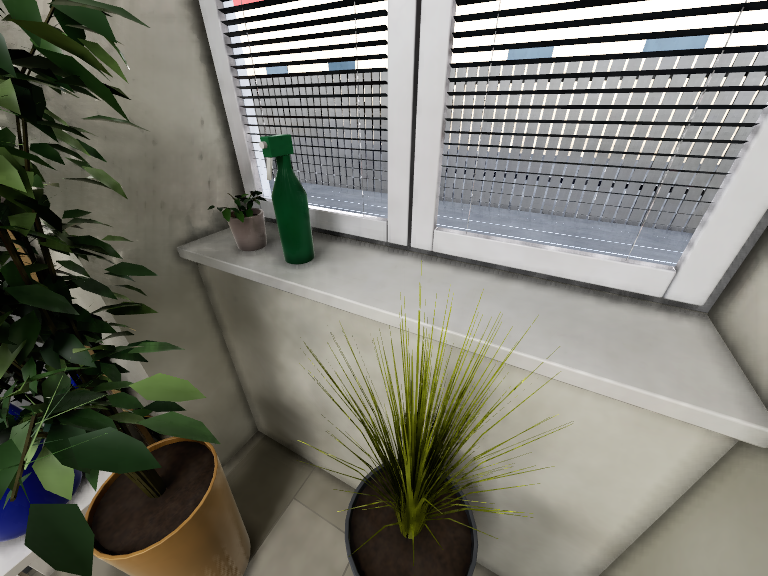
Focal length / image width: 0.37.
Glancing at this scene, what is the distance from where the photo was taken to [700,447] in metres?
0.48

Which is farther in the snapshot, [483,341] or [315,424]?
[315,424]

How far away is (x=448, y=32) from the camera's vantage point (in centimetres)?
56.0

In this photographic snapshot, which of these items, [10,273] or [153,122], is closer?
[10,273]

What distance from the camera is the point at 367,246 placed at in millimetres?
886

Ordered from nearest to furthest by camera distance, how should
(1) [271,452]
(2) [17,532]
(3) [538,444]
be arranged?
(3) [538,444] < (2) [17,532] < (1) [271,452]

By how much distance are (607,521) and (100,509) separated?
45.63 inches

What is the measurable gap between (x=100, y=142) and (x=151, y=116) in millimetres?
138

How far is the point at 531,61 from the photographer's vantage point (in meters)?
0.53

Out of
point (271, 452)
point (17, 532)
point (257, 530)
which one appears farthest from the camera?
point (271, 452)

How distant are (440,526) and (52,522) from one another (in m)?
0.63

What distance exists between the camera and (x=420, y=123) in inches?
25.84

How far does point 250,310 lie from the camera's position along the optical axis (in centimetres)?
93.7

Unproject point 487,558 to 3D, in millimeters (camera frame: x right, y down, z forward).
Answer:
(330, 862, 962)

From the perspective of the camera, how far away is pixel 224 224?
1.01 meters

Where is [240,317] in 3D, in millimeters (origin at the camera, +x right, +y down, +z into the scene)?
(-470, 97, 988)

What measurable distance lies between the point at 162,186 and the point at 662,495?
1320 millimetres

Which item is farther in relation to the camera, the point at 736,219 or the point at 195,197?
the point at 195,197

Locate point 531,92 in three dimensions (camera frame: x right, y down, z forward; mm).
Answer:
(270, -357, 552)

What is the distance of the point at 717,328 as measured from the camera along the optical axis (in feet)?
1.83

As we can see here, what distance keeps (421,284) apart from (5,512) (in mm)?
1097

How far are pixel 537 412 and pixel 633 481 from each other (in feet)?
0.67

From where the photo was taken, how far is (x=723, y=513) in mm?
439
